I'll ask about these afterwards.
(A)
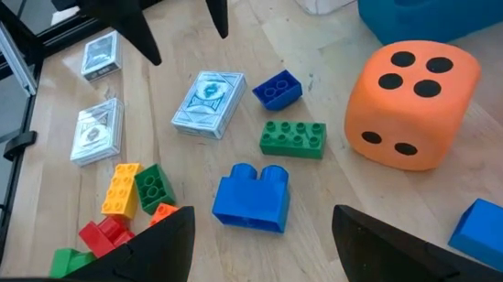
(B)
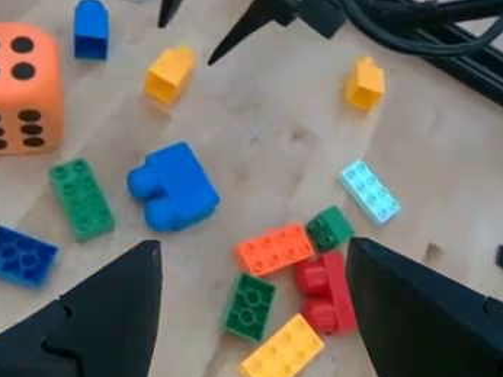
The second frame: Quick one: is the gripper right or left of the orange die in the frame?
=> right
